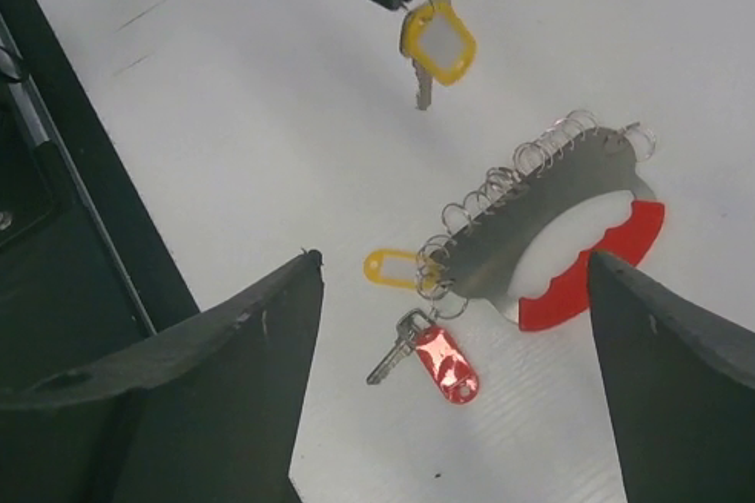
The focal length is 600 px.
Looking at the image, is the red curved clip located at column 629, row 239 to the left or to the right of the gripper's fingertips?
[A] right
[B] left
[A] right
To land on the red tag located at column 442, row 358, should the red curved clip move up or down on screen?
[A] up
[B] down
[B] down
Across the image, toward the red tag, which way does the red curved clip need to go? Left or right?
[A] right
[B] left
[B] left
